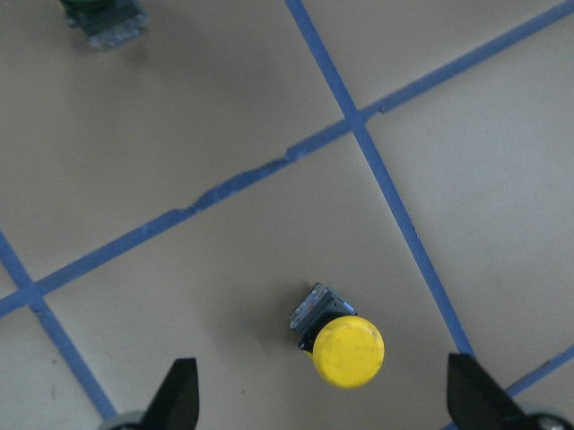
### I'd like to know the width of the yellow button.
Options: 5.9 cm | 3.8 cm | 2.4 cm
3.8 cm

